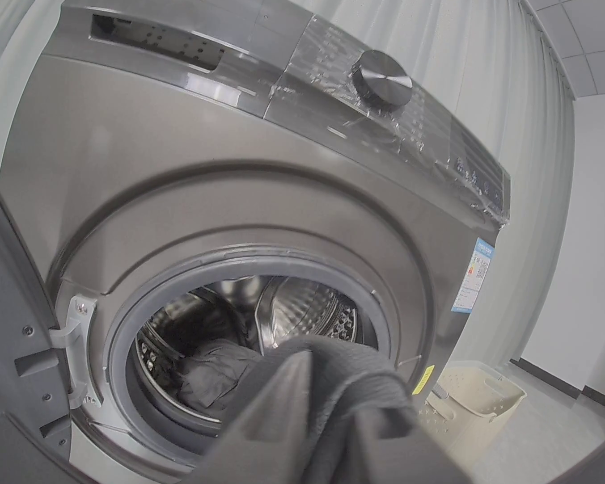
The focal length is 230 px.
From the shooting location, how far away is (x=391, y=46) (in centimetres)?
62.6

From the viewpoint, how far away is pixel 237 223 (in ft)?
0.61

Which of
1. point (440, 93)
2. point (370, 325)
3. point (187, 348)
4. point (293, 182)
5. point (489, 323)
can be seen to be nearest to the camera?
point (293, 182)

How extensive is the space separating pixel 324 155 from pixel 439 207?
0.15 metres

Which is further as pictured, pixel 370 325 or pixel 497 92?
pixel 497 92

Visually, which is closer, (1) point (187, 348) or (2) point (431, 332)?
(2) point (431, 332)

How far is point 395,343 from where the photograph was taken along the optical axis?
0.28 meters

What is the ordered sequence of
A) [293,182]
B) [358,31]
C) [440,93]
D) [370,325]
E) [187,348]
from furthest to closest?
[440,93], [358,31], [187,348], [370,325], [293,182]

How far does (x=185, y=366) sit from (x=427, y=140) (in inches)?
20.39

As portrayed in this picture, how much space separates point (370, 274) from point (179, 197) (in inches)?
7.72

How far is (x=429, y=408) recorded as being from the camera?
0.52m

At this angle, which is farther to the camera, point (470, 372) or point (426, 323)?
point (470, 372)

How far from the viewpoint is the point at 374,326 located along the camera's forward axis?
249mm

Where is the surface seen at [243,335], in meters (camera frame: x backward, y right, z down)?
(-0.525, -0.142, 0.221)

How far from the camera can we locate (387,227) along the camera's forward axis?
227 millimetres

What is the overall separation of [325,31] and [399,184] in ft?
0.53

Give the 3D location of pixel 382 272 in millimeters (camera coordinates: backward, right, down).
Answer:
(-243, 87, 34)

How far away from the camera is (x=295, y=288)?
548 millimetres

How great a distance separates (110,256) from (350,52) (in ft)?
0.89

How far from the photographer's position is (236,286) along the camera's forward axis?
49.0 cm

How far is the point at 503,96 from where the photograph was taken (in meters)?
0.80

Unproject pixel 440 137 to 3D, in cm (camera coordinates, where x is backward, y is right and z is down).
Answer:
(-21.4, 15.1, -11.5)

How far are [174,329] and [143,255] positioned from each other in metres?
0.45
